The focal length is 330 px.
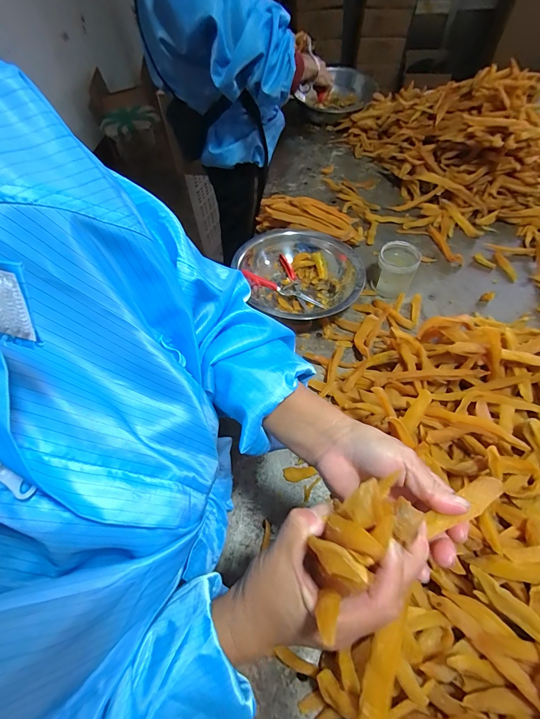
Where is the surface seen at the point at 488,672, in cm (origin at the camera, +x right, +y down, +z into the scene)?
(22.0, 31.6, 33.2)

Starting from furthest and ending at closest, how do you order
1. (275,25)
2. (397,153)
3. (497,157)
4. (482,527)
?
(397,153) > (497,157) > (275,25) > (482,527)

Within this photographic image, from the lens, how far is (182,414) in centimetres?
24.6

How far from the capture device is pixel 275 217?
0.792m

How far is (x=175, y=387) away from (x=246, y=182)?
3.394 ft

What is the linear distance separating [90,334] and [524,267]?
94.3 cm

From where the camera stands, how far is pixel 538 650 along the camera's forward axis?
31.8cm

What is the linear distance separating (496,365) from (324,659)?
0.482 meters

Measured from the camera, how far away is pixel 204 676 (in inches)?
8.54

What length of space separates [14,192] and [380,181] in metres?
1.069

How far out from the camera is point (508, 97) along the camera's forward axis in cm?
87.7

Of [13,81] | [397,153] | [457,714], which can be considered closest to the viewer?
[13,81]

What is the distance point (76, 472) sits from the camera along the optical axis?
6.72 inches

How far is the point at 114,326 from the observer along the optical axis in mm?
195

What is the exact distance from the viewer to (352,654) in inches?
14.69

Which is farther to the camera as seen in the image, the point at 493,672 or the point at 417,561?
the point at 493,672

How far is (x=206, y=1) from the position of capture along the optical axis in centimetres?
61.2

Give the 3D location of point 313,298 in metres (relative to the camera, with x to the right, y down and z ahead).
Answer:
(0.097, -0.136, 0.739)

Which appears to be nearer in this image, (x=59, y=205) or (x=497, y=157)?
(x=59, y=205)

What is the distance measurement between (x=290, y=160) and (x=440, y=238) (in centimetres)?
56.5

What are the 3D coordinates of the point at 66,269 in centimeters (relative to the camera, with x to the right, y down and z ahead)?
(-10.6, -4.7, 17.2)

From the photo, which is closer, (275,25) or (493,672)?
(493,672)

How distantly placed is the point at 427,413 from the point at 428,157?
2.675 ft
